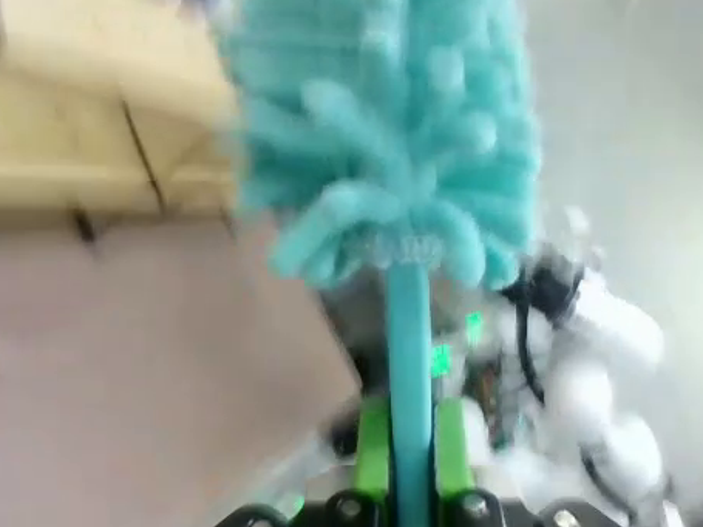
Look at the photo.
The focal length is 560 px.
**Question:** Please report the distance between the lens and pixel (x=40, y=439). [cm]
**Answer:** 56.0 centimeters

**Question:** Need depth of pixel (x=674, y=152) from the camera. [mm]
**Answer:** 3049 millimeters

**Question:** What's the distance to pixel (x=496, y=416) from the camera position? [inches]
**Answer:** 93.9 inches

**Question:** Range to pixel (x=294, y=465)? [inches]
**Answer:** 44.3 inches

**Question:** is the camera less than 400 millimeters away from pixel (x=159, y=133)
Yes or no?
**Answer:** no

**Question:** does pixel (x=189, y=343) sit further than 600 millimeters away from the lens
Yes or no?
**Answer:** yes

